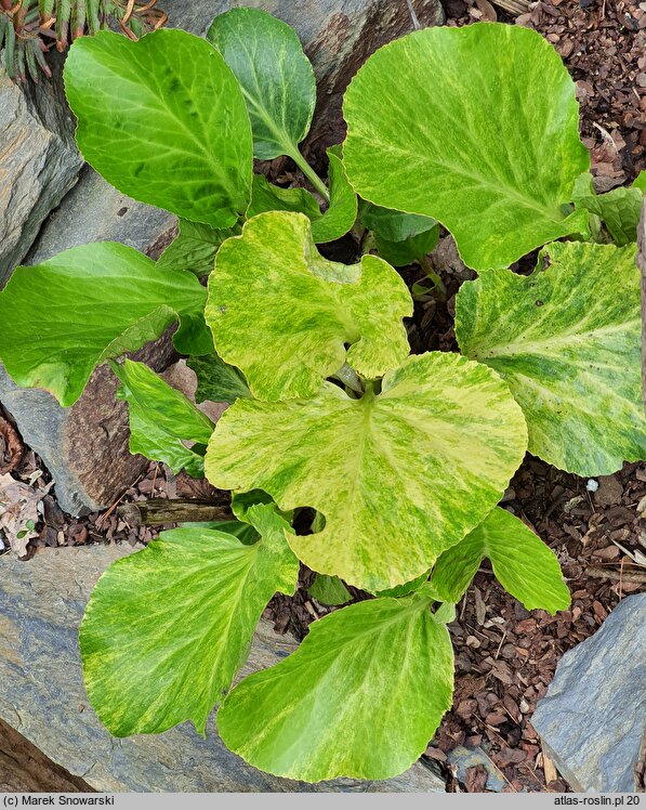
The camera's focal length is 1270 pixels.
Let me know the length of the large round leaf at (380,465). Tip to tip, the large round leaf at (380,465) measures about 6.4 in.
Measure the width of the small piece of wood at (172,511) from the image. The physical width of the small piece of wood at (172,511) comes out to 0.5 in.
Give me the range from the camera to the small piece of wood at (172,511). In this image, the depth of the small piece of wood at (172,511) is roughly 29.1 in.
